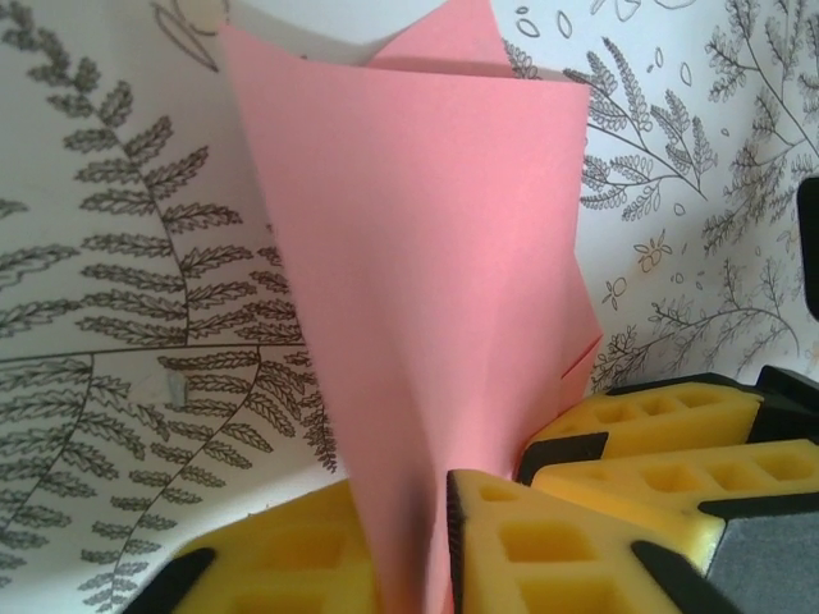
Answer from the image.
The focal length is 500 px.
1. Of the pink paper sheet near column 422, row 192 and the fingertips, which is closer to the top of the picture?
the pink paper sheet near column 422, row 192
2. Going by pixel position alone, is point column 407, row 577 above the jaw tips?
no
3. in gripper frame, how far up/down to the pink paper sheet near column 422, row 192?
up 2.0 inches
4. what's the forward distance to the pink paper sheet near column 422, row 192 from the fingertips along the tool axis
0.8 inches
